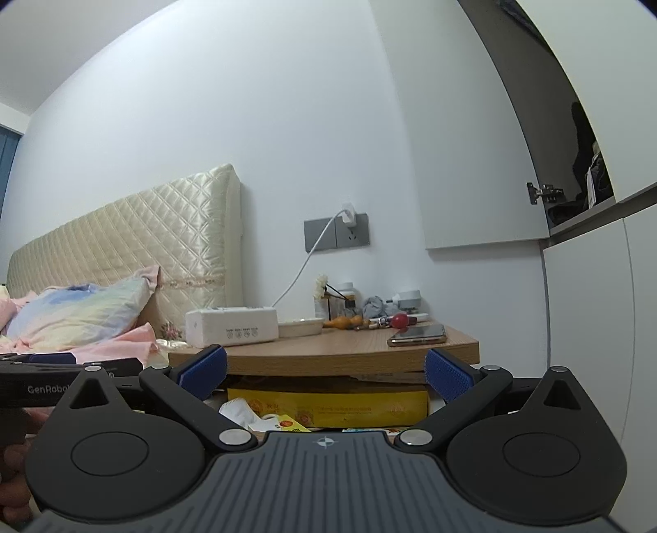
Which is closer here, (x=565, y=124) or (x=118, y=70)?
(x=565, y=124)

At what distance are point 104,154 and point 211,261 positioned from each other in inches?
36.65

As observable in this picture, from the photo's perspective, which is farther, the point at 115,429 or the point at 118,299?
the point at 118,299

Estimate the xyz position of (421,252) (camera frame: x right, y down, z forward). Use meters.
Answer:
(0.244, -0.056, 0.755)

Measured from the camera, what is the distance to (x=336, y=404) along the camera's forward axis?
373 millimetres

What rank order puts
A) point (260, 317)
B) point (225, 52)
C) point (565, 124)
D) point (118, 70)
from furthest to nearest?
1. point (118, 70)
2. point (225, 52)
3. point (565, 124)
4. point (260, 317)

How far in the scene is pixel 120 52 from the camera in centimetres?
117.2

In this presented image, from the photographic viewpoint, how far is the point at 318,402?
0.377 m

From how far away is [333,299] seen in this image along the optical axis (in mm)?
744

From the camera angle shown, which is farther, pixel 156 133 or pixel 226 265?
pixel 156 133

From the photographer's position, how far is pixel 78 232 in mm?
915

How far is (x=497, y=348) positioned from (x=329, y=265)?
498mm

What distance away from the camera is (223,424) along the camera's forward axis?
0.061 meters

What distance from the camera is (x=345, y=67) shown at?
846 mm

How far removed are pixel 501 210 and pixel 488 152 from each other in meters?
0.167

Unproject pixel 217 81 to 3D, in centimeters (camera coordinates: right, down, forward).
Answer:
(-40.7, -73.7, 95.1)

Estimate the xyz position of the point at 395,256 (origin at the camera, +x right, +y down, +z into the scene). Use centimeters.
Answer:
(17.9, -4.6, 77.0)

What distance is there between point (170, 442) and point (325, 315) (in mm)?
705

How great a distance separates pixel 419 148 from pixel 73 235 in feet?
4.221

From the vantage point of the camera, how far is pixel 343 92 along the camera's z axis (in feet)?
2.753

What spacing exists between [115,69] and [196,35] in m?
0.622

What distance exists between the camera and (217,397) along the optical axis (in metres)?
0.411

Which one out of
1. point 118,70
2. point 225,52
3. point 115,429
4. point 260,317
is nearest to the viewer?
point 115,429
